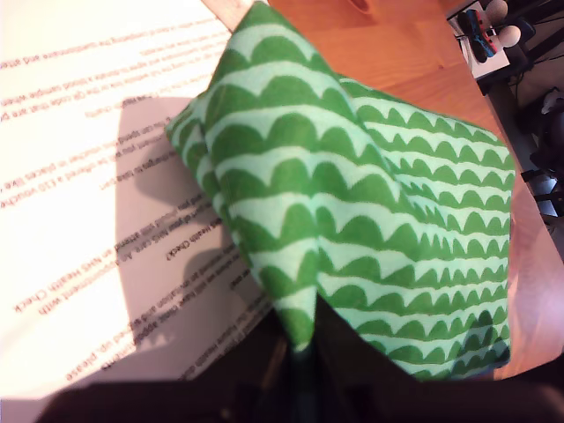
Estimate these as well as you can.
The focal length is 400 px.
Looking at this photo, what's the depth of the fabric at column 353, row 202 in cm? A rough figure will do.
12
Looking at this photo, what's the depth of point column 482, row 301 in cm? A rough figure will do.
20
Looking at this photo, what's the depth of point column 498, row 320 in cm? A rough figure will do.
21
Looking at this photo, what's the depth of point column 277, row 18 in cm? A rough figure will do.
11
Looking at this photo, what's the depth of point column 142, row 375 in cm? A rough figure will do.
13
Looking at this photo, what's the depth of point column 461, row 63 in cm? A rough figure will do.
41
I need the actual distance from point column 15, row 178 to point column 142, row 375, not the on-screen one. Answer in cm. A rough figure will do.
8
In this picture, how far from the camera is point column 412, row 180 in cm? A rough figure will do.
18
